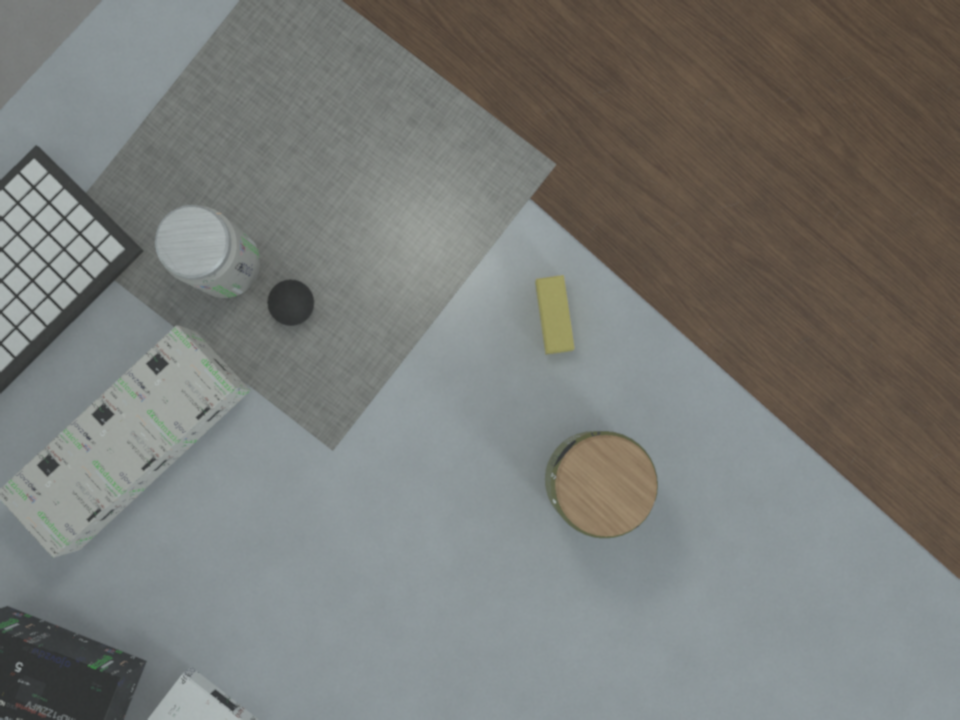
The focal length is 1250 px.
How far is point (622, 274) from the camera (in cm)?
190.4
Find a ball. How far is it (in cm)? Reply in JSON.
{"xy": [290, 302], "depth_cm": 104.5}
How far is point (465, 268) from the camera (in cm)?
108.6
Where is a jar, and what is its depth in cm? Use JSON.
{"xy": [207, 251], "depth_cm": 95.9}
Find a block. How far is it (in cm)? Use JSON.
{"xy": [554, 314], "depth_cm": 105.7}
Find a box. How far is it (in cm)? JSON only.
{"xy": [122, 442], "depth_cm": 101.1}
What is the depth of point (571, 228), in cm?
190.8
